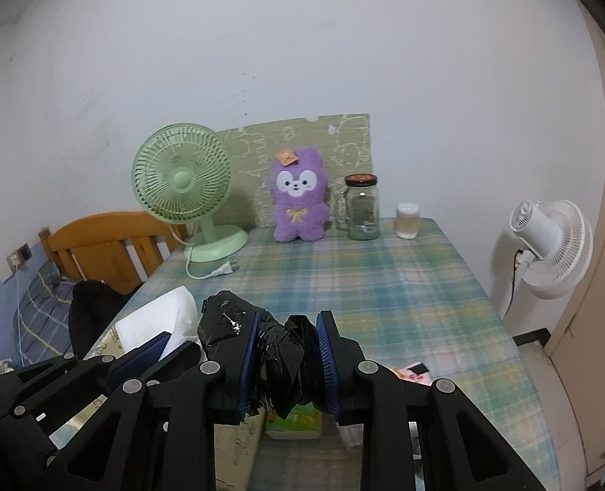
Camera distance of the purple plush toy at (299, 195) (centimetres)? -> 56 cm
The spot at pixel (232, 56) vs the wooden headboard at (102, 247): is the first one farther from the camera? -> no
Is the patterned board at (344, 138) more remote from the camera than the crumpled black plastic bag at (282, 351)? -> yes
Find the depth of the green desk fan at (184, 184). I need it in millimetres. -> 447 mm
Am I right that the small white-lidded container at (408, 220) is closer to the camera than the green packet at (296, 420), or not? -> no
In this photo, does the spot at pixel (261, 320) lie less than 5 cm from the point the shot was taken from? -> no
